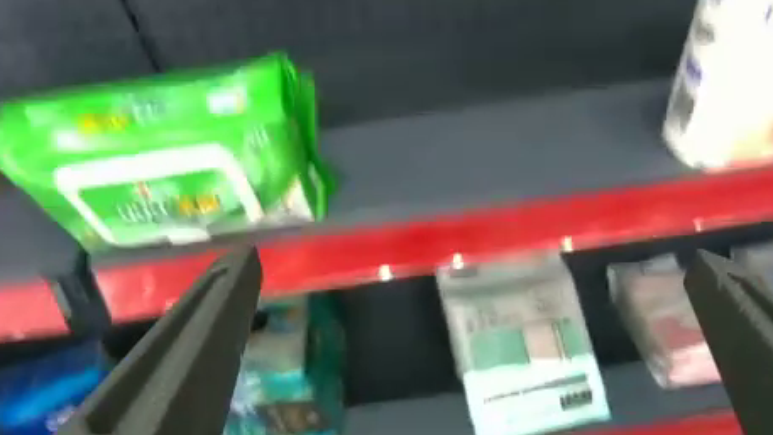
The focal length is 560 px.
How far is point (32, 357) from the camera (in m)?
0.86
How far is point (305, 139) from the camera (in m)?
0.40
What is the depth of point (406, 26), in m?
0.64
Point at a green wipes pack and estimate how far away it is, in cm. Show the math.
Location: (159, 149)
Edge pixels: (17, 185), (316, 133)
Apparent size = sqrt((316 - 17)^2 + (185 - 133)^2) = 303 px
True size: about 21.1 cm
Distance from the camera = focal length * true size / apparent size = 560 * 21.1 / 303 = 39.0 cm
